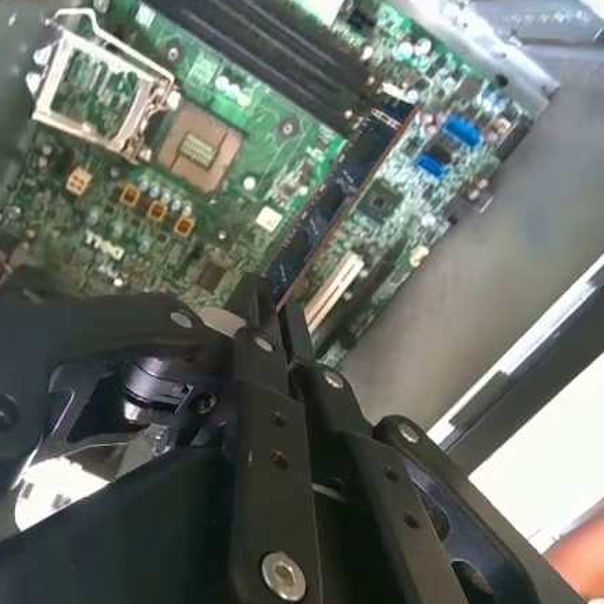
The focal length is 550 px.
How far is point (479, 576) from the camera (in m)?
0.09
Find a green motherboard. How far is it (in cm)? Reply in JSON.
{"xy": [182, 210], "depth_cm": 33.7}
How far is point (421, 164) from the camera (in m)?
0.32
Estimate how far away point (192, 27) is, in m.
0.29
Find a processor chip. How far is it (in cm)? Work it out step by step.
Position in the image: (200, 147)
Endpoints: (169, 130), (230, 167)
Size in pixels = sqrt((230 - 169)**2 + (167 - 130)**2) = 71 px
True size ~ 4.0 cm
Depth = focal length * true size / size in pixels = 550 * 4.0 / 71 = 31.0 cm
